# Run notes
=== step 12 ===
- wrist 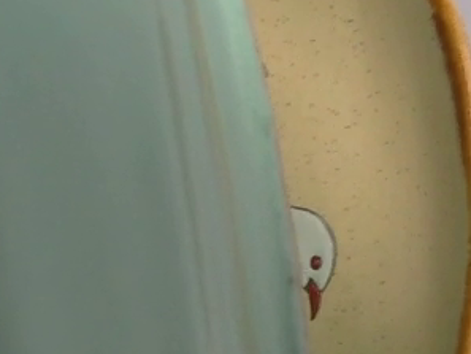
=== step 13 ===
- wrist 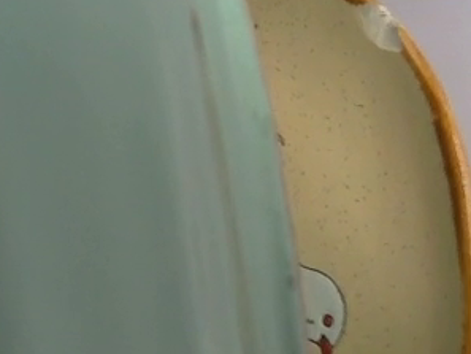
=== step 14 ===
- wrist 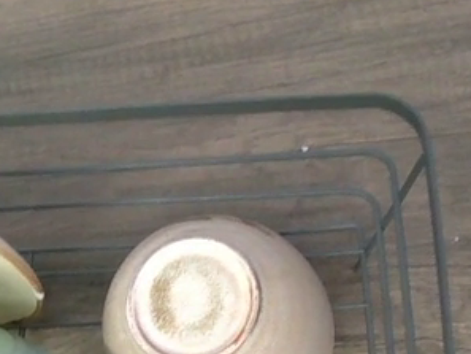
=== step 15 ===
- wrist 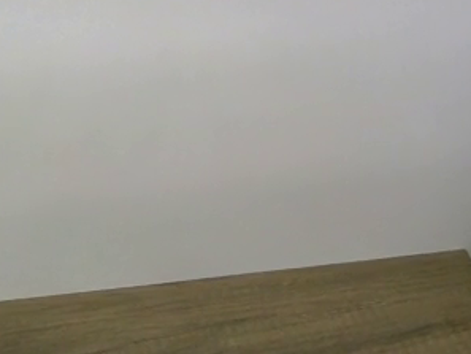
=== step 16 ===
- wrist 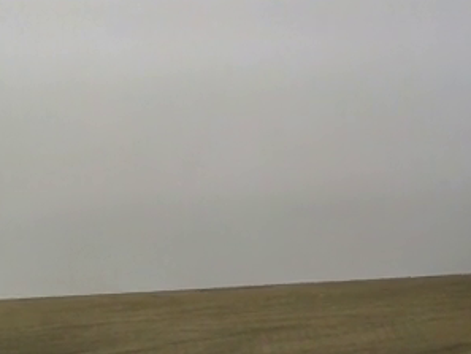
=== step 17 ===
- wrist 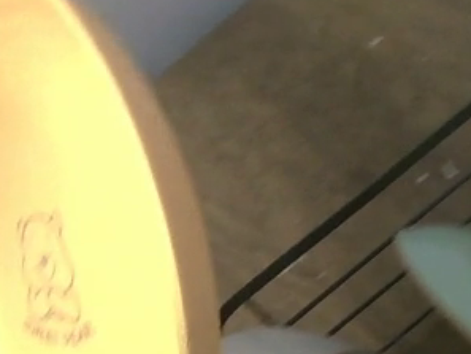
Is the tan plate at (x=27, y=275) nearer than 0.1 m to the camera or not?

no

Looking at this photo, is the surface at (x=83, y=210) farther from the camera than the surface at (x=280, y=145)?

no

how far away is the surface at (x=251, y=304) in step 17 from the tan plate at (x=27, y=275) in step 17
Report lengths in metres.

It comes to 0.262 m.

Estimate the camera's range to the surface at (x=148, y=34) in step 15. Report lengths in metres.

I'd say 0.419 m.

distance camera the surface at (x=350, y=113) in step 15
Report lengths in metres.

I'd say 0.492 m.

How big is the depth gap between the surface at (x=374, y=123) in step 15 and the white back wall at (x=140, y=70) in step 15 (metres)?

About 0.067 m.

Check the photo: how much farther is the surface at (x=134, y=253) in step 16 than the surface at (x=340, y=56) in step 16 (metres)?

Roughly 0.104 m farther from the camera.

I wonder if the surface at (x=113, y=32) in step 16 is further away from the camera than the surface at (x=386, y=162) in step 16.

no

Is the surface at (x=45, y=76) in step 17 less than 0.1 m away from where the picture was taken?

no

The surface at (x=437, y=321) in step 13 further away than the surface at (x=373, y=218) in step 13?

no

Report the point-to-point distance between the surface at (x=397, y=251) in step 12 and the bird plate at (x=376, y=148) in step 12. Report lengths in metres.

I'd say 0.023 m.

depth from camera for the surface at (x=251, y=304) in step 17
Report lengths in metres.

Close to 0.460 m.

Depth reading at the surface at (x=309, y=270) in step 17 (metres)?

It's roughly 0.455 m from the lens.

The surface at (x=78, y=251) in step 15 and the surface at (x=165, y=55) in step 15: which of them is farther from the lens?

The surface at (x=78, y=251) in step 15 is more distant.

